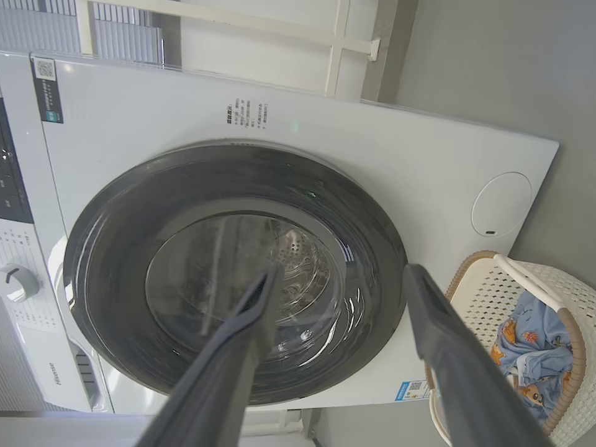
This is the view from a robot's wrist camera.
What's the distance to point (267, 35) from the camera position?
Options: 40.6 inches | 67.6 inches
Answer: 40.6 inches
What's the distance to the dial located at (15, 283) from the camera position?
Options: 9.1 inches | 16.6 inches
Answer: 16.6 inches
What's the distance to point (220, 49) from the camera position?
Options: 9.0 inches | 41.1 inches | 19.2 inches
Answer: 41.1 inches
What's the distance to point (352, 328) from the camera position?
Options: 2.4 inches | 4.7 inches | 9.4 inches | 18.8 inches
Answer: 18.8 inches
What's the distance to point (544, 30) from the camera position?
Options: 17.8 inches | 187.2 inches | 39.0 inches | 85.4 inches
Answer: 17.8 inches
